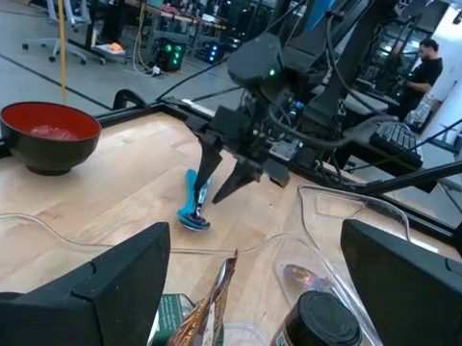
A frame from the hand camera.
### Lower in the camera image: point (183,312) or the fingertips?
Point (183,312) is lower in the camera image.

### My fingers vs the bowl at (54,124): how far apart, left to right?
Taken left-right from the claw, the bowl at (54,124) is located 24.6 centimeters to the left.

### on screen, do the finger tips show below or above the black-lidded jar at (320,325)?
In the shot, the finger tips are above the black-lidded jar at (320,325).

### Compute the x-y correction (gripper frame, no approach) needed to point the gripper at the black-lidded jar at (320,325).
The alignment correction needed for the black-lidded jar at (320,325) in the tool frame is 4.9 centimeters to the right and 9.8 centimeters down.

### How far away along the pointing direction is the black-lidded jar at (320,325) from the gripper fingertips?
In the pointing direction, the distance still to close between the jaws and the black-lidded jar at (320,325) is 5.4 centimeters.

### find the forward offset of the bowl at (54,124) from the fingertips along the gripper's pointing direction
The approach depth from the fingertips to the bowl at (54,124) is about 32.8 centimeters.

